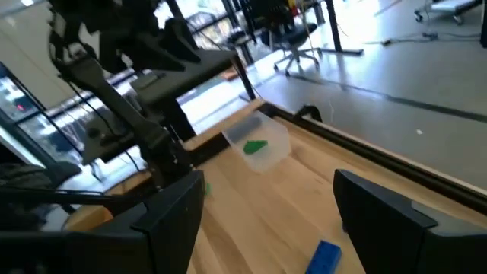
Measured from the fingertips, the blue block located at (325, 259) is 33.1 cm away.
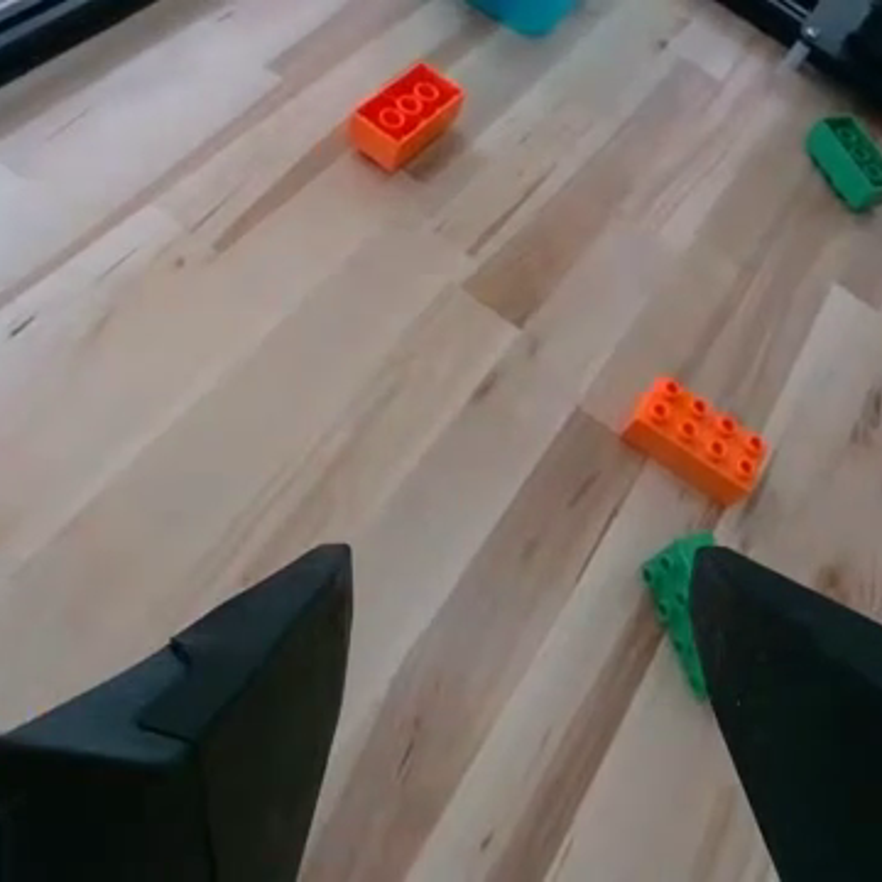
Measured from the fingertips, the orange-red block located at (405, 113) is 36.2 cm away.
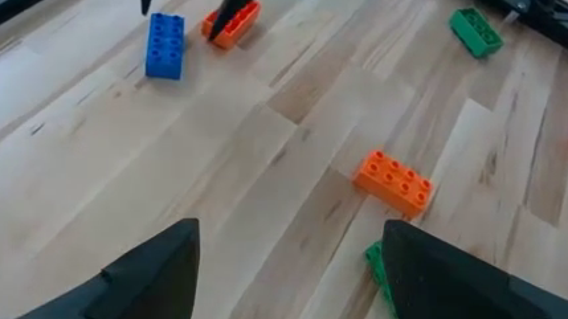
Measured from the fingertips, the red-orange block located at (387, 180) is 27.8 cm away.
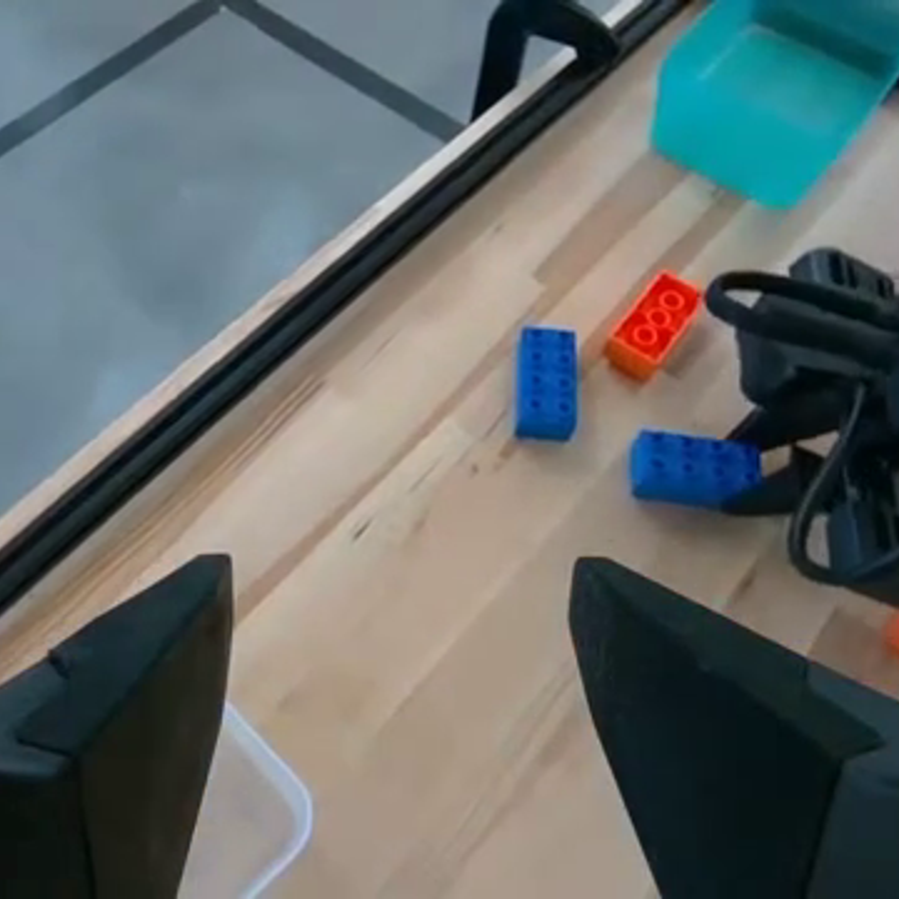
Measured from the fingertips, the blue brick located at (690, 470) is 36.1 cm away.
